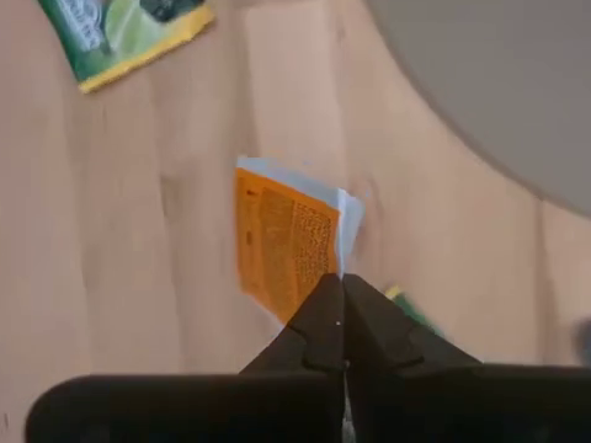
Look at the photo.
Estimate the depth separation of point (63, 151) relative to the orange-and-white tea packet @ (286, 241). (Unit: cm) Format: JSON Answer: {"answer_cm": 7.5}
Compute the depth of point (356, 294) in camera coordinates. (Unit: cm) Format: JSON Answer: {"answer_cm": 9.0}
Between the orange-and-white tea packet @ (286, 241) and point (326, 359), how far is it? (Unit: cm) Format: JSON Answer: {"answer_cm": 6.8}
How far apart, point to point, are point (434, 137) and point (64, 51)? (Unit: cm) Format: JSON Answer: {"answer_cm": 18.7}
